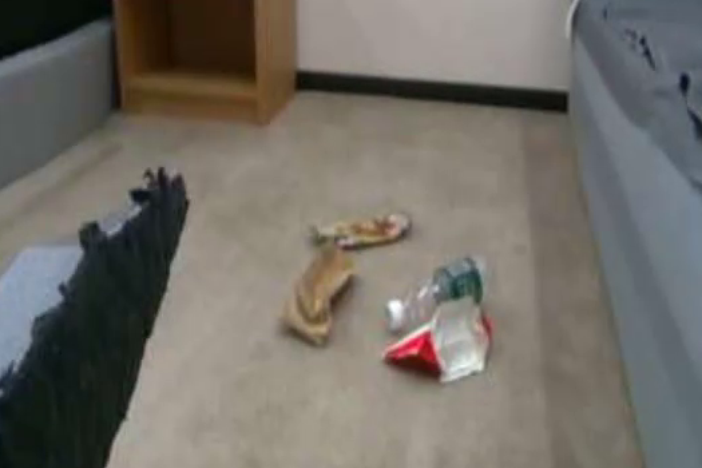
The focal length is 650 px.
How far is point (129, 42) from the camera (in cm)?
173.7
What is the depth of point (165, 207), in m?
0.11
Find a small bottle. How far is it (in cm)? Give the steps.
Location: (459, 281)
Edge pixels: (387, 312), (485, 274)
Apparent size = sqrt((485 - 387)^2 + (312 - 274)^2) = 105 px
Physical size: about 15.9 cm
Depth = focal length * physical size / apparent size = 650 * 15.9 / 105 = 98.4 cm
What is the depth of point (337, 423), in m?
0.82
